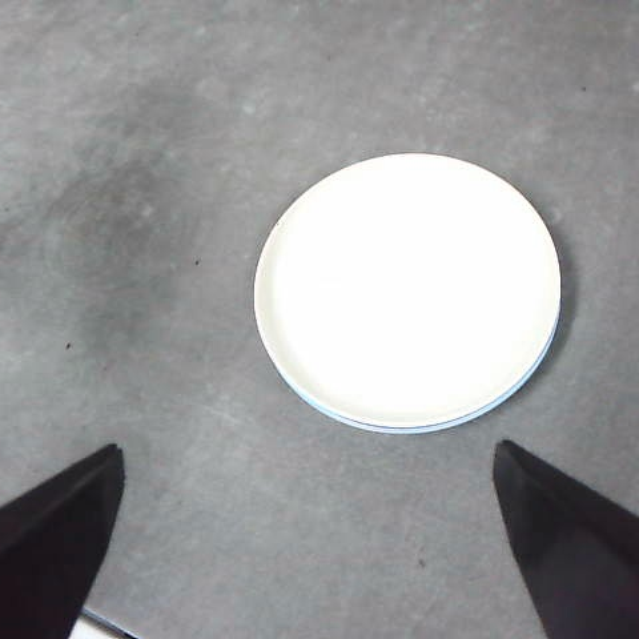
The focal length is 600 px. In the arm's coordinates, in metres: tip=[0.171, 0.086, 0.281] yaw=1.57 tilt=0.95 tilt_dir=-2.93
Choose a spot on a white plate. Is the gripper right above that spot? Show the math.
White plate: pixel (409, 285)
Going straight down, the gripper lands at: (439, 604)
Offset right in the picture ~ 0.003 m
Offset up in the picture ~ 0.207 m
Picture right, in the arm's axes = (cos(yaw), sin(yaw)) = (cos(1.57), sin(1.57)) = (0.001, 1.000)
Picture up, in the arm's axes = (-sin(yaw), cos(yaw)) = (-1.000, 0.001)
Move = offset right * picture right + offset up * picture up = 0.003 * (0.001, 1.000) + 0.207 * (-1.000, 0.001) = (-0.207, 0.003) m
Target = tip + move = (0.171, 0.086) + (-0.207, 0.003) = (-0.036, 0.089) m
Length of the move = sqrt((-0.207)**2 + 0.003**2) = 0.207 m
Lined up (within 0.02 m)? 0.207 >= 0.02, so no
